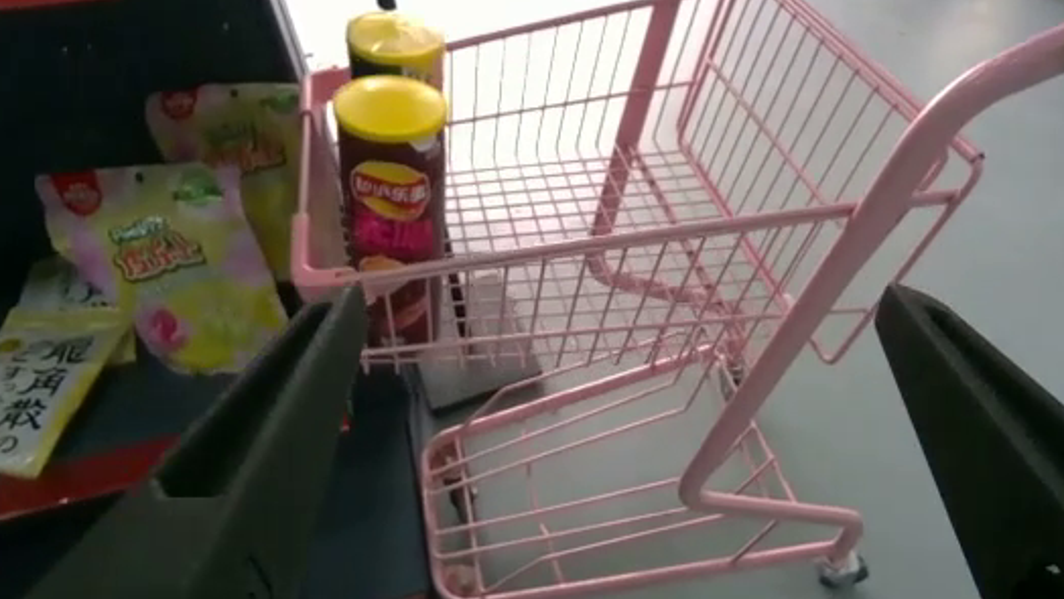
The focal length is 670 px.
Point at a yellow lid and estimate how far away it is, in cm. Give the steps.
Location: (392, 110)
Opposite edges: (334, 109), (445, 109)
Span in the image = 445 - 334 = 111 px
True span ~ 6.5 cm
Depth = focal length * true span / span in the image = 670 * 6.5 / 111 = 39.2 cm
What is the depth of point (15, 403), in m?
0.610
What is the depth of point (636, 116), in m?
0.779
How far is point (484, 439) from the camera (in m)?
1.159
